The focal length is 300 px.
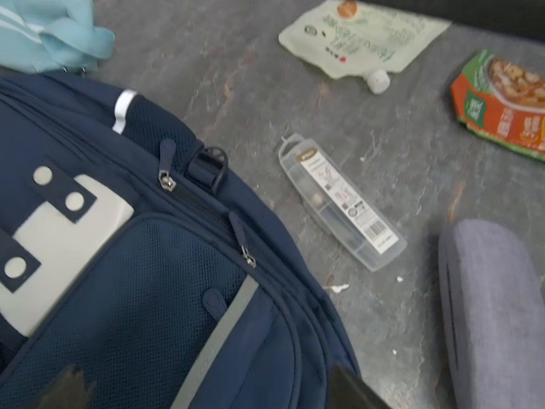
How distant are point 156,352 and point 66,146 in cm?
16.9

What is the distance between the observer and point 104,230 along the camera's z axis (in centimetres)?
20.6

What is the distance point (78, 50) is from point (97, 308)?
0.828ft

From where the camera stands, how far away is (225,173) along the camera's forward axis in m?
0.251

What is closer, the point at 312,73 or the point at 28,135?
the point at 28,135

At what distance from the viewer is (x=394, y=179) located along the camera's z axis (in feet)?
1.118

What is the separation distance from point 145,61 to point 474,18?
0.343m

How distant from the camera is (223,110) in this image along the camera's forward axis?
1.107 feet

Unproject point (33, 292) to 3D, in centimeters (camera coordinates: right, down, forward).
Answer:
(-16.5, 5.7, 17.9)

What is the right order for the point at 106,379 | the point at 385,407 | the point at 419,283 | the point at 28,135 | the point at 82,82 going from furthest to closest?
the point at 419,283, the point at 82,82, the point at 28,135, the point at 106,379, the point at 385,407

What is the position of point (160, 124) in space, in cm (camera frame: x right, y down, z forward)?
(-9.9, -6.6, 25.2)

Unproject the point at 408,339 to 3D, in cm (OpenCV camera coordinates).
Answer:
(10.7, 10.3, 27.5)

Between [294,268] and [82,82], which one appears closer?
[294,268]

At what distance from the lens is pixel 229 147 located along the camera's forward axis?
1.047ft

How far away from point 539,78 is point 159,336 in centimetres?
49.8

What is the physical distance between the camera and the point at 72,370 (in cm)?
8.0

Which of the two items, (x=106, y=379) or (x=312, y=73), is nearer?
(x=106, y=379)

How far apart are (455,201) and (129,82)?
368mm

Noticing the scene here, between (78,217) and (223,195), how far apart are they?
11.5 cm

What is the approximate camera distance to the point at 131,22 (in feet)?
1.212

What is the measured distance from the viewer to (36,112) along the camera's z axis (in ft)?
0.746

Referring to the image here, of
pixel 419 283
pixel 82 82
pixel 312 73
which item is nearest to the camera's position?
pixel 82 82

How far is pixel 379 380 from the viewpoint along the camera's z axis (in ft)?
0.843
